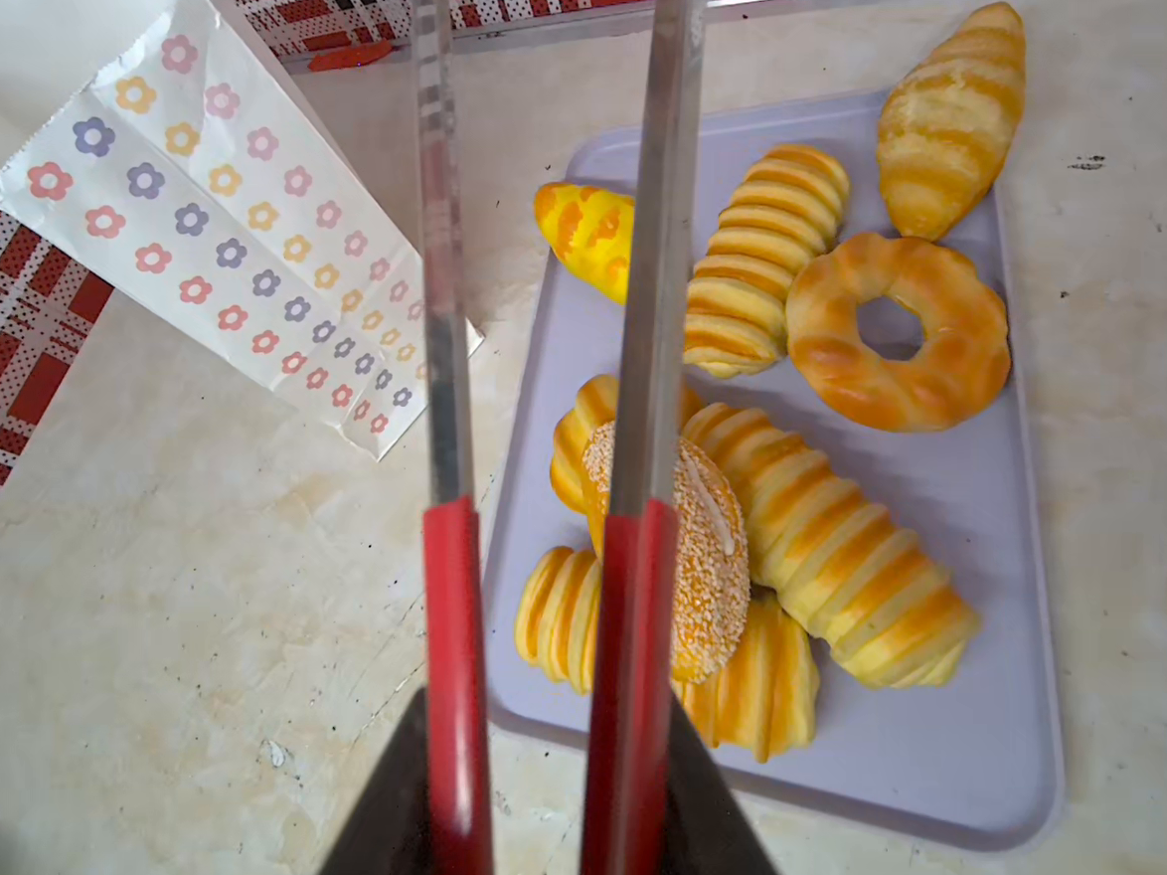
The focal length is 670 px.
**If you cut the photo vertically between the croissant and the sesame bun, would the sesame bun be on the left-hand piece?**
Yes.

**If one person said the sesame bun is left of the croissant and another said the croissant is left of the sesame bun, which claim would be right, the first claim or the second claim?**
The first claim.

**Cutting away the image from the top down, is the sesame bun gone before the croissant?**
No.

